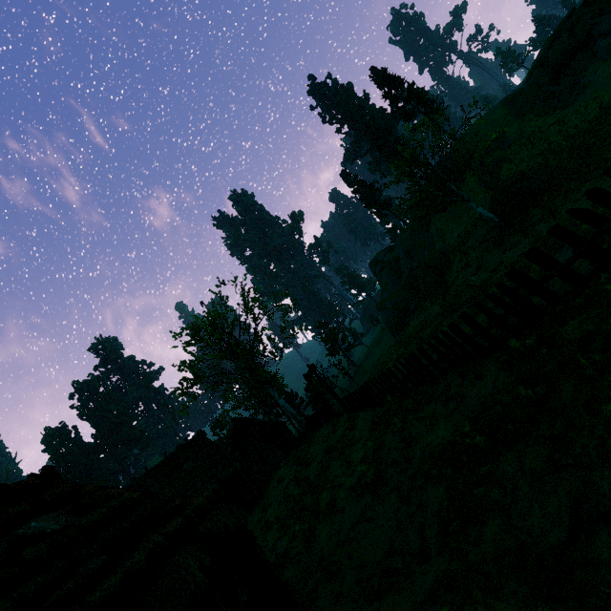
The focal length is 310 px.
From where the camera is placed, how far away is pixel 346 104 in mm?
68938

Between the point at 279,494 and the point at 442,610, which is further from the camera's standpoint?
the point at 279,494

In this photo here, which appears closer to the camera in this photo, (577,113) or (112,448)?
(577,113)

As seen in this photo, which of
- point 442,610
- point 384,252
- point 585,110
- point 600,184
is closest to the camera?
point 442,610

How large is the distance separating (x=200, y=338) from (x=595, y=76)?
40181 millimetres

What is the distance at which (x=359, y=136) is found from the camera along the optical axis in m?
70.6

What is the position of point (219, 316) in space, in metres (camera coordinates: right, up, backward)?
(-7.31, -0.93, -25.86)

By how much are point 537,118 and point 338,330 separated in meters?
40.0

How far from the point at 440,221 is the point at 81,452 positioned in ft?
281

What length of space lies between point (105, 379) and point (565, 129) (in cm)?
9442

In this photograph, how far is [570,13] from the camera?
2784cm

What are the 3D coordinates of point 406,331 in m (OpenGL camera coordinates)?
(12.01, -3.13, -36.44)

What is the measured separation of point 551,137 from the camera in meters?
27.0

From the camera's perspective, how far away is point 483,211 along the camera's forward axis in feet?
71.3

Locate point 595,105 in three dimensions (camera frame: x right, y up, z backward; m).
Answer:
(22.42, 15.48, -23.64)

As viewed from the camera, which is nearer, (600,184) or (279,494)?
(600,184)

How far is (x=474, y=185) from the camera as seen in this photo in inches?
1355

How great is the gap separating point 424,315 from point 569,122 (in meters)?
20.3

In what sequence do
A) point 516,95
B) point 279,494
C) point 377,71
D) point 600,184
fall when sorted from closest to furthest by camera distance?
point 600,184
point 279,494
point 516,95
point 377,71

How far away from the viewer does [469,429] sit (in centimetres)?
689

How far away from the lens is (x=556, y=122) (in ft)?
89.7

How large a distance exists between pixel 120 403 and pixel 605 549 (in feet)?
292

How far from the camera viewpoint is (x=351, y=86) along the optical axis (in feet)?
220
